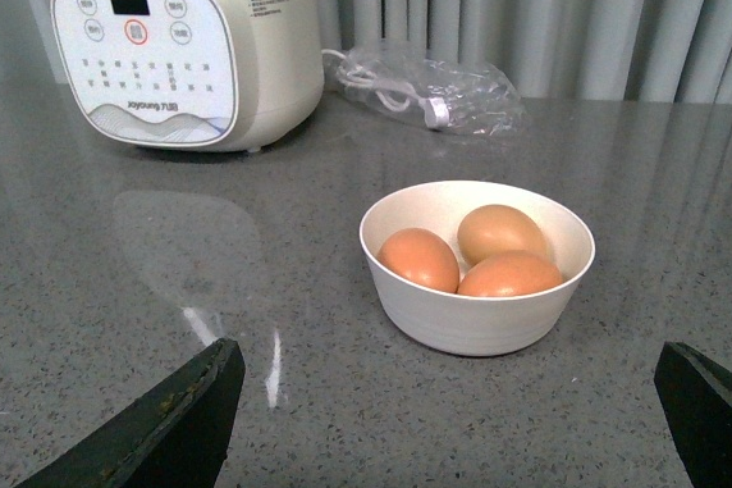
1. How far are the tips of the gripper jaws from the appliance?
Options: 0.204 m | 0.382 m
0.382 m
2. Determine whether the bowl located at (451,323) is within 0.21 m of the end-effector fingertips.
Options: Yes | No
Yes
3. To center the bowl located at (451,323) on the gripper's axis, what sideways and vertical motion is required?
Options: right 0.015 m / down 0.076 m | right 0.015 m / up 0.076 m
right 0.015 m / down 0.076 m
